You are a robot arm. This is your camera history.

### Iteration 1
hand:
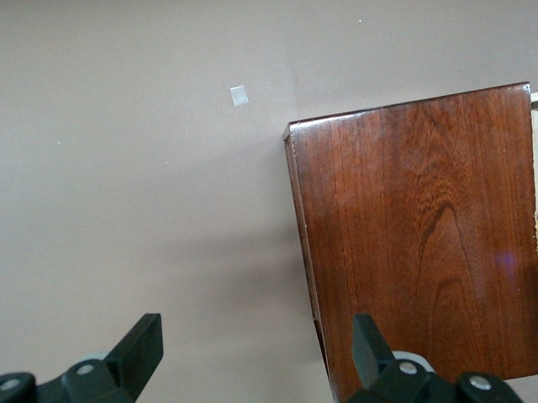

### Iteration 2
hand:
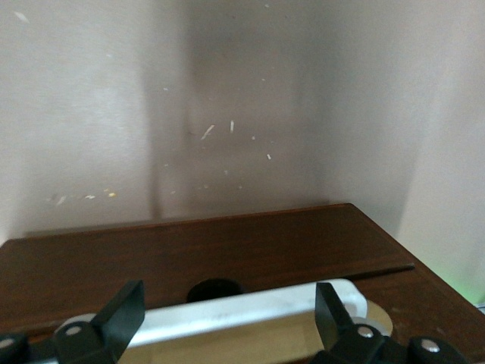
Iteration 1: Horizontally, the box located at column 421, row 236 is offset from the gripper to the right.
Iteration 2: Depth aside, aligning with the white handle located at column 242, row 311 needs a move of 0.9 cm right and 0.1 cm down.
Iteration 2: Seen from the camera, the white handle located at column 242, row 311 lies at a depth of 15.0 cm.
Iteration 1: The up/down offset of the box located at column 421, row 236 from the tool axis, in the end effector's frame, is 1.0 cm up.
